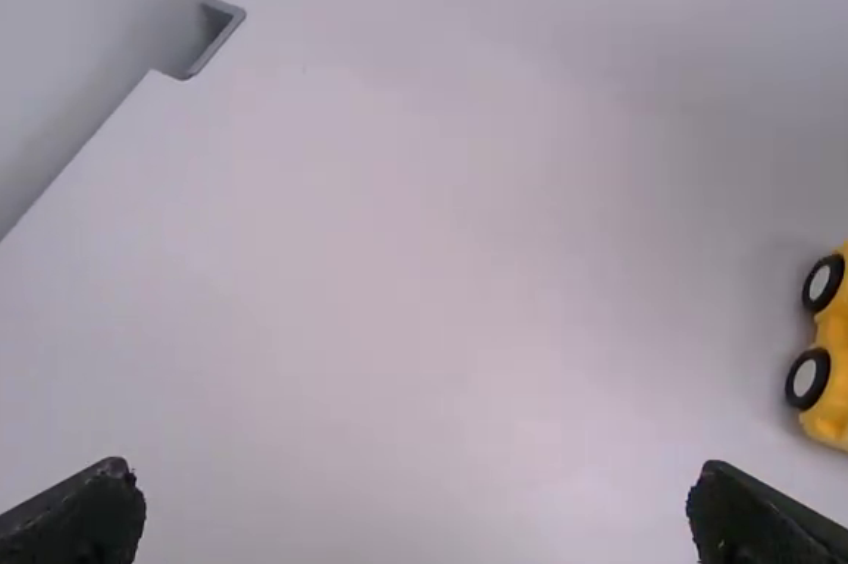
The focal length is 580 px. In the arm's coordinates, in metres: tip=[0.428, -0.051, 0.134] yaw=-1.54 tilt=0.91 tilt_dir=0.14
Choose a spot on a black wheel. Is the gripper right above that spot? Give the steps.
Black wheel: pixel (806, 381)
Going straight down, the gripper lands at: (465, 532)
Error right in the image ≈ 0.151 m
Error up in the image ≈ 0.058 m
Image right, in the arm's axes = (cos(yaw), sin(yaw)) = (cos(-1.54), sin(-1.54)) = (0.031, -1.000)
Image up, in the arm's axes = (-sin(yaw), cos(yaw)) = (1.000, 0.031)
Move = error right × image right + error up × image up = 0.151 × (0.031, -1.000) + 0.058 × (1.000, 0.031) = (0.063, -0.149) m
Target = tip + move = (0.428, -0.051) + (0.063, -0.149) = (0.491, -0.200) m
Distance to move = √(0.063² + (-0.149)²) = 0.162 m
Lined up (within 0.02 m)? 0.162 ≥ 0.02, so no
